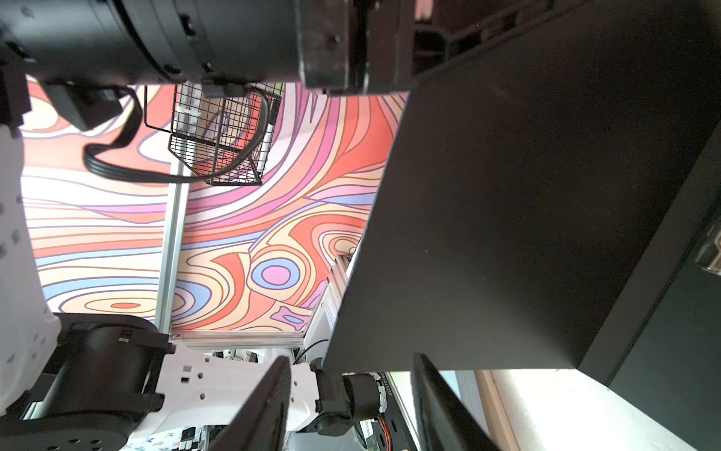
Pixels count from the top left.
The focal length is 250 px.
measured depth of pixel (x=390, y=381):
16.5 inches
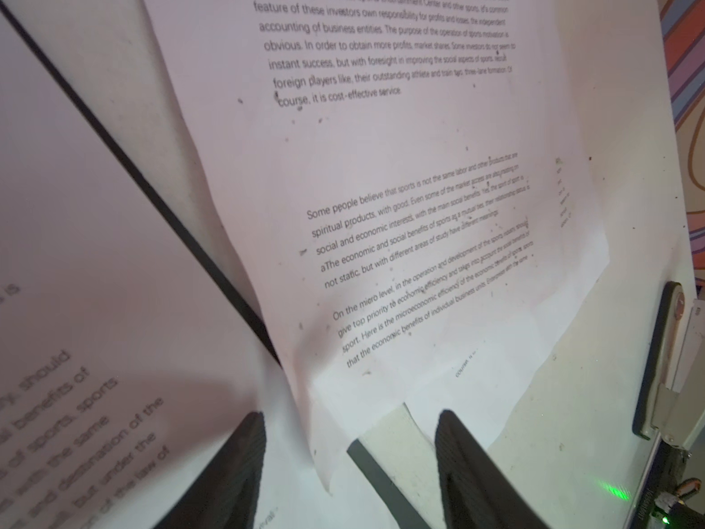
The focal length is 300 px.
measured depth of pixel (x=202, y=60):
3.5 inches
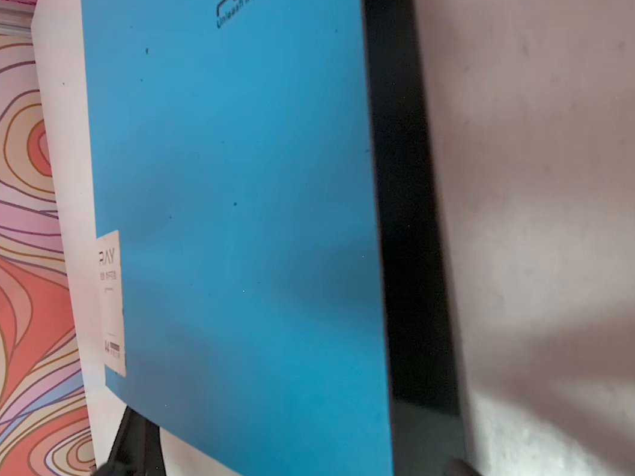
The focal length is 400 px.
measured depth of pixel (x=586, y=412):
3.8 inches
